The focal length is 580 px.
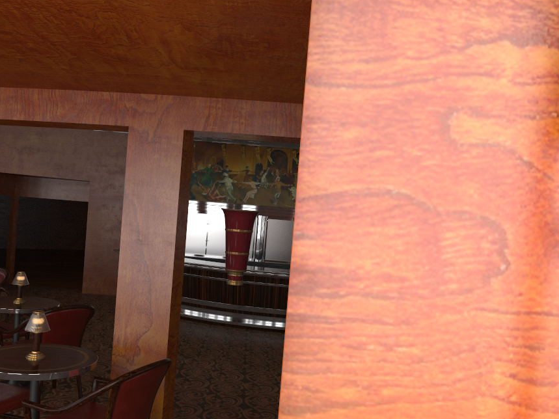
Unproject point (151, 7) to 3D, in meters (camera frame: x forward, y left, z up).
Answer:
(1.98, 0.43, 0.68)

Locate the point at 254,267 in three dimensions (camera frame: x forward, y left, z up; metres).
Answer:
(10.37, 0.46, -1.05)

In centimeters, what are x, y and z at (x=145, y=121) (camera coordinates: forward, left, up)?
(347, 80, 52)

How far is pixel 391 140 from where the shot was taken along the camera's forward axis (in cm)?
94

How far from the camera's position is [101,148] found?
41.1 feet

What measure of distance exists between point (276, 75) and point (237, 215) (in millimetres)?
2978

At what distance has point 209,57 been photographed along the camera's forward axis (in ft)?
8.38

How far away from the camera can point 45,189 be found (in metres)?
12.9

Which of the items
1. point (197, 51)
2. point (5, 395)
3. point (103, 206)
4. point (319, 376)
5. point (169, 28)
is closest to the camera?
point (319, 376)

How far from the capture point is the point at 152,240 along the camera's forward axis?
3.45 metres

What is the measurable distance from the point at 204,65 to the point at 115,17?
633mm

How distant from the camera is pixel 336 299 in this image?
935 mm

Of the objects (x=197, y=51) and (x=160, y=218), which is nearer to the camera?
(x=197, y=51)

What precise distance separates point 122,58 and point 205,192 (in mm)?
10262

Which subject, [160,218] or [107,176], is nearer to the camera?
[160,218]

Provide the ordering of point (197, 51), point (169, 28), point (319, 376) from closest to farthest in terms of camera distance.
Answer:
1. point (319, 376)
2. point (169, 28)
3. point (197, 51)

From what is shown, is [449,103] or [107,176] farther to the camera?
[107,176]

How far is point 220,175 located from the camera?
42.4 feet

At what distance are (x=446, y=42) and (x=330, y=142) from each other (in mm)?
244

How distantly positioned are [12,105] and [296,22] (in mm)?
2331

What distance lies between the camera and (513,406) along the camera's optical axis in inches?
36.7

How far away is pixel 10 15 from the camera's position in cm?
218

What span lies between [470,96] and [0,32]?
2147mm
